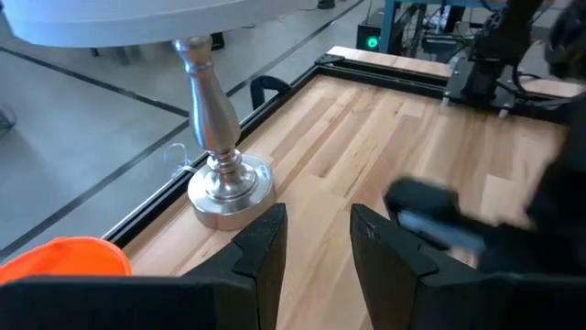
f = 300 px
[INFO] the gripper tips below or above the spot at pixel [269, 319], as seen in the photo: above
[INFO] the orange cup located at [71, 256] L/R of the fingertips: left
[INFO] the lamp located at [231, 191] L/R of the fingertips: left
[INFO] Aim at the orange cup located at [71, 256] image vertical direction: down
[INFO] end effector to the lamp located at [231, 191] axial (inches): 11.2
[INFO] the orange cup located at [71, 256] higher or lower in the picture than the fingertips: lower
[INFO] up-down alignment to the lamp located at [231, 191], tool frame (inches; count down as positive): 4.6
